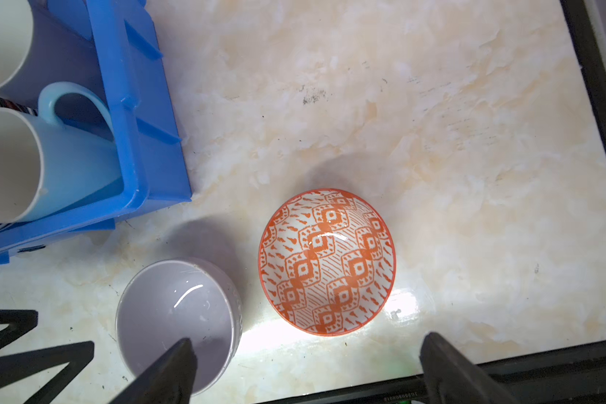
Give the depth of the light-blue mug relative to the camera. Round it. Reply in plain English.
In camera coordinates, the light-blue mug has a depth of 21 centimeters.
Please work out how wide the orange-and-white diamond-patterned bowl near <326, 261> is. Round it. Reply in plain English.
The real width of the orange-and-white diamond-patterned bowl near <326, 261> is roughly 12 centimeters.
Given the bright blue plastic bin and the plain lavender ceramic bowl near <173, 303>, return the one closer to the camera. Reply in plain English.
Between the plain lavender ceramic bowl near <173, 303> and the bright blue plastic bin, the nearer to the camera turns out to be the bright blue plastic bin.
